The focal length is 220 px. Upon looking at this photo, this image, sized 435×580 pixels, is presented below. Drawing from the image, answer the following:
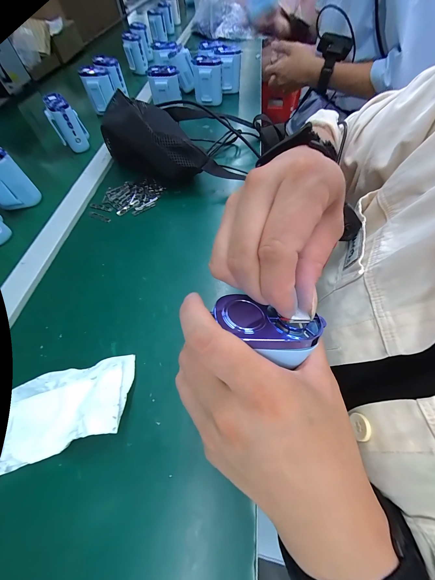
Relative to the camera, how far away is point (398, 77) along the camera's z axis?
44.2cm

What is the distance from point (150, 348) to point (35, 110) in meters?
0.92

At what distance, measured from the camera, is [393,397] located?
5.03 inches

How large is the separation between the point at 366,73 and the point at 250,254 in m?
0.70

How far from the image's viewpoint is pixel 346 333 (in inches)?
6.26

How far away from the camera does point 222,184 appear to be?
15.10 inches

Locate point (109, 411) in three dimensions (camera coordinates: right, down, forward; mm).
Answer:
(-93, 104, 187)

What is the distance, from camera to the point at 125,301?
275mm

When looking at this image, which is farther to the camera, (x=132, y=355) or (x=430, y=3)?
(x=430, y=3)

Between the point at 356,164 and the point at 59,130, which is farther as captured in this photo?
the point at 59,130

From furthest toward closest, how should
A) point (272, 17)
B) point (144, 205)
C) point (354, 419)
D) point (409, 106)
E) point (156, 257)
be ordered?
point (272, 17), point (144, 205), point (156, 257), point (409, 106), point (354, 419)

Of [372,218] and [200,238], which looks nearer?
[372,218]

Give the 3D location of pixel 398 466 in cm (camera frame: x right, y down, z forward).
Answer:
(9.5, 9.2, 11.4)

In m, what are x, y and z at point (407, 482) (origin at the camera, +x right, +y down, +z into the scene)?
(0.095, 0.096, 0.108)

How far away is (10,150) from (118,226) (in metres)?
0.64

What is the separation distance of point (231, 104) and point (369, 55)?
32.2 centimetres

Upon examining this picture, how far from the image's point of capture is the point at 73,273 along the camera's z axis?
0.30 meters

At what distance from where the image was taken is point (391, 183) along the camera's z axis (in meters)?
0.18

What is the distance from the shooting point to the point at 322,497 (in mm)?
102

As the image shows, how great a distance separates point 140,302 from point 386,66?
0.66m

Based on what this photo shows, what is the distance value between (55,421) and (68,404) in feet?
0.05

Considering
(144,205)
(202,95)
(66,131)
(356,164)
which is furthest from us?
(202,95)

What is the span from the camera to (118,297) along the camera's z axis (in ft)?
0.92
